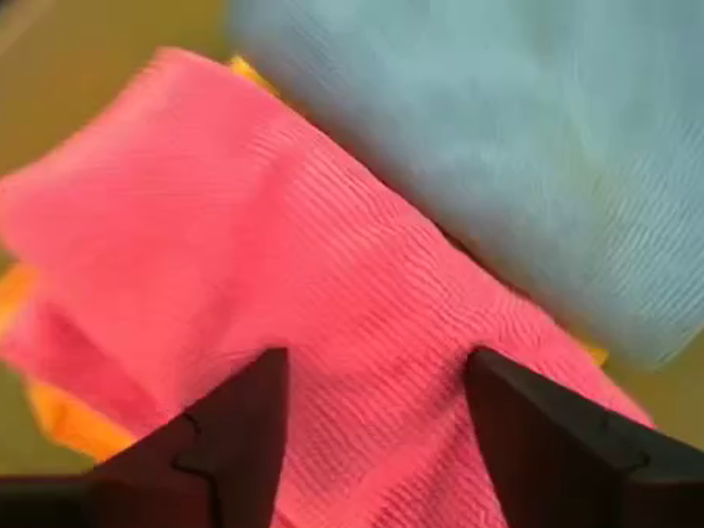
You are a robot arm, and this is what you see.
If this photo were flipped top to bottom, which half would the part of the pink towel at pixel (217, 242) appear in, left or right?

left

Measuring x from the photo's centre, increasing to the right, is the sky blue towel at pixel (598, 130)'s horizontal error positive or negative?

positive

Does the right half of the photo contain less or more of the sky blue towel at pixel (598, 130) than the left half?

more

